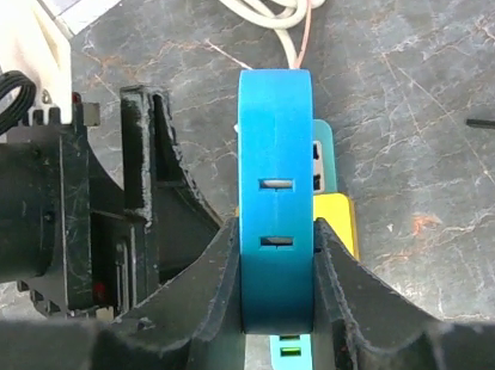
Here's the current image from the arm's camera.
With a gradient filter shading the upper part of the frame, which of the teal power strip near <299, 365> or the blue cube adapter near <274, 91> receives heavier shading?
Answer:
The blue cube adapter.
If the teal power strip near <299, 365> and the blue cube adapter near <274, 91> were towed in a line straight toward the camera, would the blue cube adapter near <274, 91> be in front?
Answer:
Yes.
